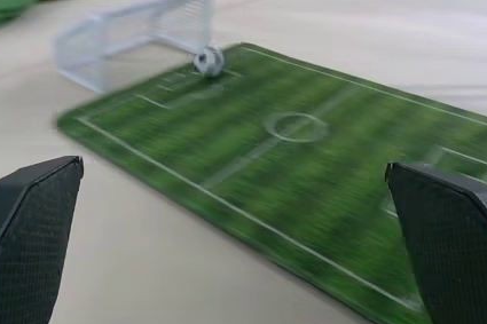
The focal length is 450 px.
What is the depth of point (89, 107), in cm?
30.4
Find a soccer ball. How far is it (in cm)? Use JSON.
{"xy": [210, 60], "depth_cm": 34.5}
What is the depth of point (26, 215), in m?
0.071
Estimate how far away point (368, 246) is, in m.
0.195
